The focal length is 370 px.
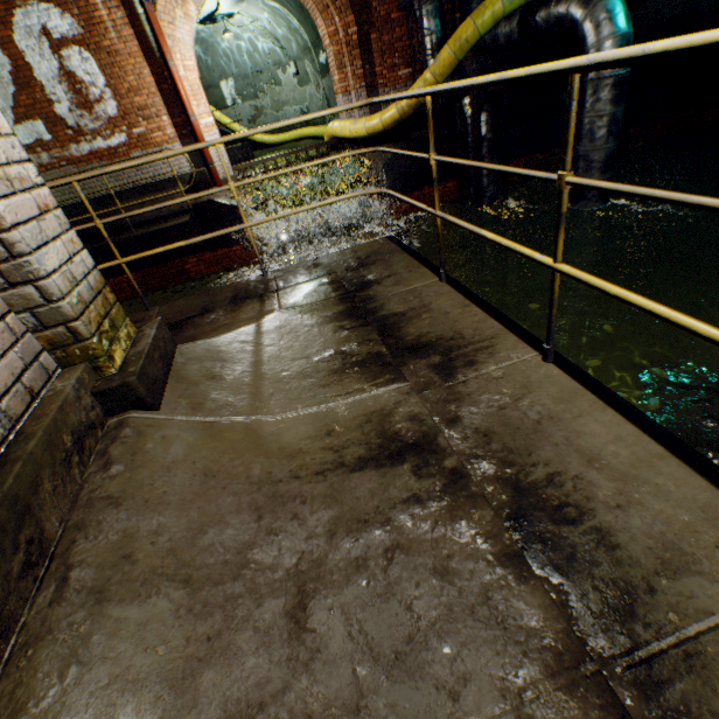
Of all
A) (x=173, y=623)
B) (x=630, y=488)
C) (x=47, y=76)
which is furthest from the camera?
(x=47, y=76)

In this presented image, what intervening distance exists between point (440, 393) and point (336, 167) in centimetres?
961

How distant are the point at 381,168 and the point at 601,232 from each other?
4671 mm

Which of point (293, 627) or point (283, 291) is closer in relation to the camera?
point (293, 627)

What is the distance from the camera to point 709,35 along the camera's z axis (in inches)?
36.2

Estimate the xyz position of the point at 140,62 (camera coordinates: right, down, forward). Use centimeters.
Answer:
(-474, -644, 801)

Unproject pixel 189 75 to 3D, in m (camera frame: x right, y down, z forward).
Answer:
(-3.83, -6.41, 8.34)

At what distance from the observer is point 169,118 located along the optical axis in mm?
8632

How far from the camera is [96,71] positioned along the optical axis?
790cm

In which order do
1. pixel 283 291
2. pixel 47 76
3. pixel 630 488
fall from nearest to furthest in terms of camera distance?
pixel 630 488 < pixel 283 291 < pixel 47 76

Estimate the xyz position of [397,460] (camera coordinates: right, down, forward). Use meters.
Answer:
(0.16, 0.42, 1.56)

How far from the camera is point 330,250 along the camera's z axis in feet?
30.1

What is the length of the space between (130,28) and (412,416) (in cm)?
1059

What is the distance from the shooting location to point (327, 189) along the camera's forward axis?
906 centimetres

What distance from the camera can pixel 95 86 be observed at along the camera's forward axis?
801 centimetres

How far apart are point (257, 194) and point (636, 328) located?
10.3 metres

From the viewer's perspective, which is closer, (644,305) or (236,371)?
(644,305)

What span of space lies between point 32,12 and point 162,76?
2332 mm

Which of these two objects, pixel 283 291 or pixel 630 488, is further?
pixel 283 291

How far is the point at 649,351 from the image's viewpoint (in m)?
9.34

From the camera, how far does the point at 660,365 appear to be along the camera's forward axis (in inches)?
353

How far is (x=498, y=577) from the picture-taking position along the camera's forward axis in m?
1.14

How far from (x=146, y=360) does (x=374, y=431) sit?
111cm
